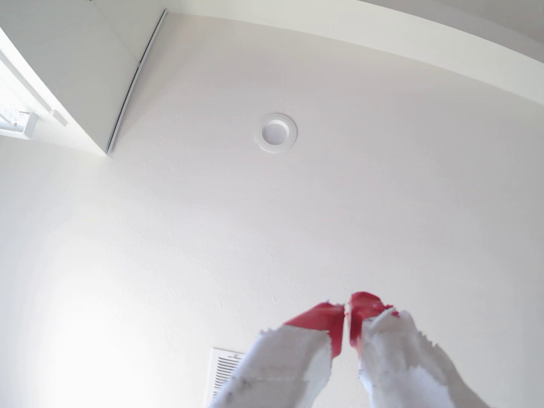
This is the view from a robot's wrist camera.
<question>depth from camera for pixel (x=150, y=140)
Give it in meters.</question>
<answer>0.872 m</answer>
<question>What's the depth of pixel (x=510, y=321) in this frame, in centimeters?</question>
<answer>76.6 cm</answer>
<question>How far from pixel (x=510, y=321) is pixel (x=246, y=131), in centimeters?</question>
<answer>62.6 cm</answer>
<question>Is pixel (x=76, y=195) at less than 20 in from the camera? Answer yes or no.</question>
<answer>no</answer>
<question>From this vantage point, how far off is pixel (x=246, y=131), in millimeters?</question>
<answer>867 mm</answer>
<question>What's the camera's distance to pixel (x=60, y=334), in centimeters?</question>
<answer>80.1 cm</answer>
